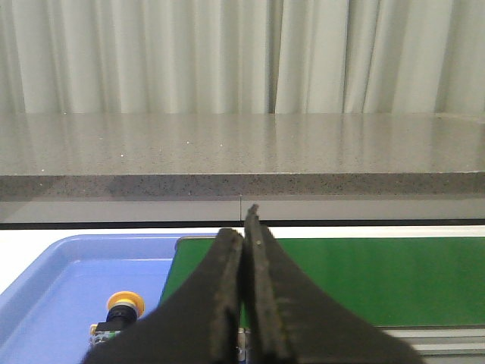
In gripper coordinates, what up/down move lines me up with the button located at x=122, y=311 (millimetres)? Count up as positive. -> -193
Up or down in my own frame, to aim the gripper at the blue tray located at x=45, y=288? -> down
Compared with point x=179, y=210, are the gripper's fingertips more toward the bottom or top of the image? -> Bottom.
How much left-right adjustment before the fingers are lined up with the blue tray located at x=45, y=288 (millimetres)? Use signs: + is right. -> -229
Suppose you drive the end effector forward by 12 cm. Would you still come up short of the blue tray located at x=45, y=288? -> Yes.
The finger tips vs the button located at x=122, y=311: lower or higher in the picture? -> Higher.
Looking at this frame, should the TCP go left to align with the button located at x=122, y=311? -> Yes.
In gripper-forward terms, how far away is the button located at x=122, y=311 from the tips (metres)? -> 0.20
